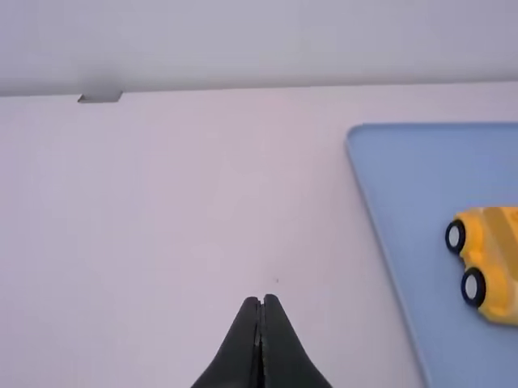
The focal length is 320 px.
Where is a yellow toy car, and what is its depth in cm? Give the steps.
Location: (482, 234)
Edge pixels: (481, 208), (481, 312)
Span in pixels = 312 − 208 = 104 px
Actual span ≈ 8.2 cm
Distance from the camera = focal length × actual span ÷ span in pixels = 320 × 8.2 ÷ 104 = 25.2 cm
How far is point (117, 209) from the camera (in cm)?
32.6
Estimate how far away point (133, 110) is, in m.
0.47
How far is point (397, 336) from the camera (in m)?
0.23
